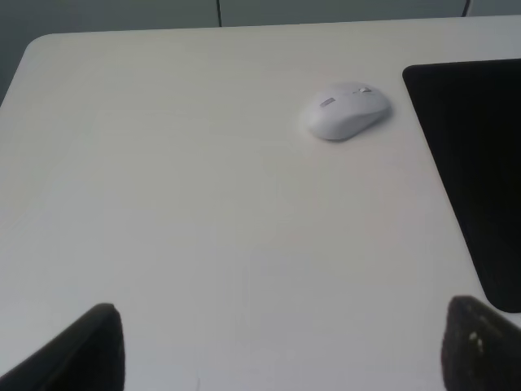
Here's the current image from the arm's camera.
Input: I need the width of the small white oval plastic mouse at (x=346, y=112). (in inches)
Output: About 2.5 in, judging by the image.
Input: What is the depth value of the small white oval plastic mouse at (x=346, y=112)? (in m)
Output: It's roughly 0.527 m from the lens.
